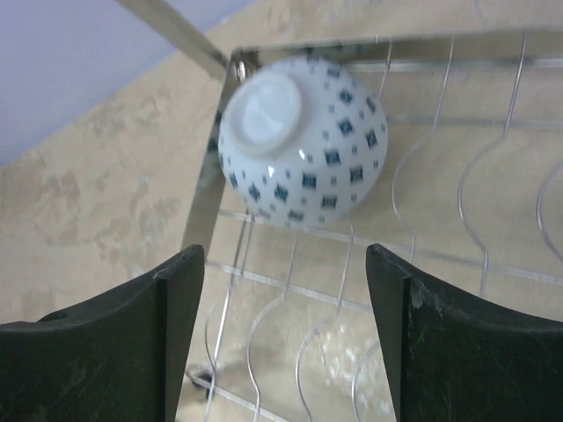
Query: In the real world, how wide is the blue-and-white patterned bowl @ [303, 129]?
Result: 10.1cm
Query: Depth reading at the blue-and-white patterned bowl @ [303, 129]?
Result: 18.8cm
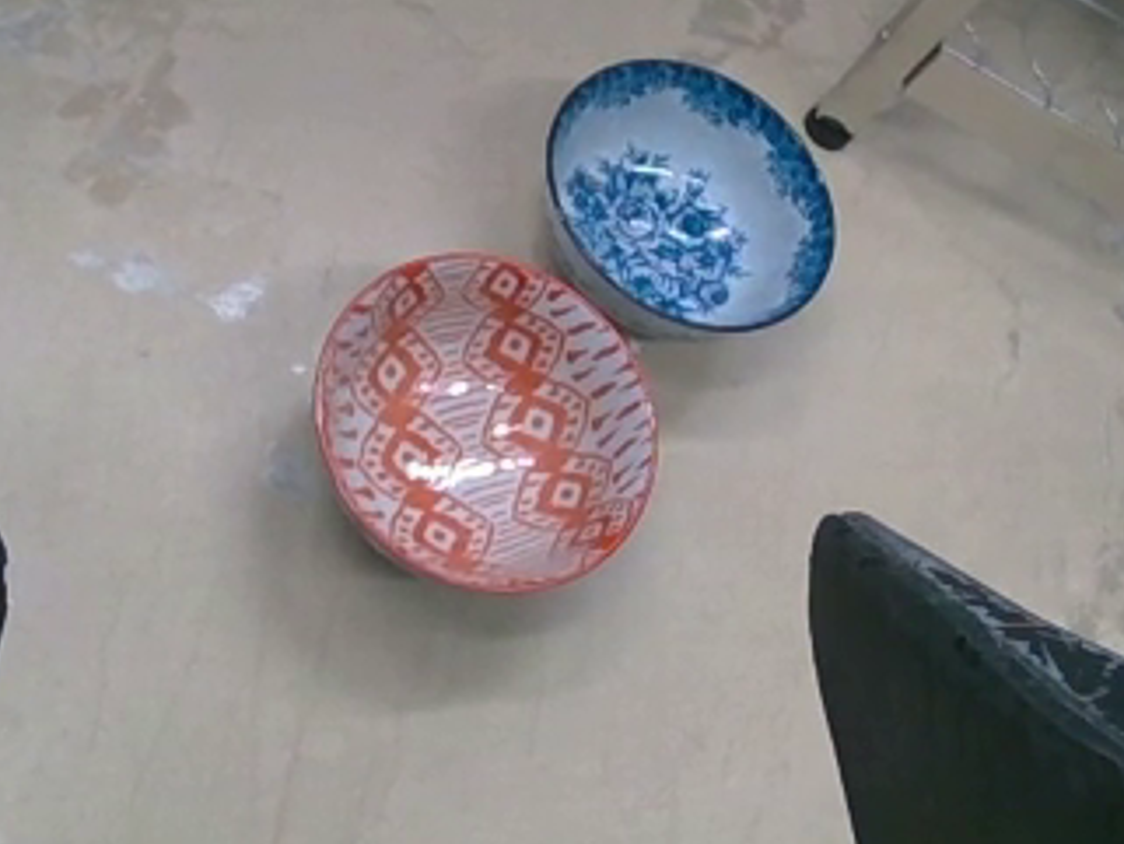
Query: In the real world, how wide is the blue-and-white bowl @ [691, 208]?
Result: 10.9cm
Query: Depth reading at the blue-and-white bowl @ [691, 208]?
Result: 56.4cm
